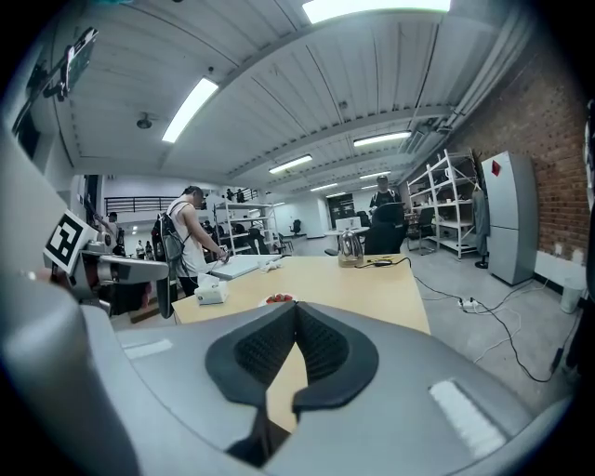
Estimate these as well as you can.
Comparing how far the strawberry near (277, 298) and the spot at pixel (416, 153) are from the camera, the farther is the spot at pixel (416, 153).
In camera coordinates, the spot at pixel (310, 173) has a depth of 4.48 meters.
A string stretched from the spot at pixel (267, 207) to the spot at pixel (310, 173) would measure 1.88 meters.
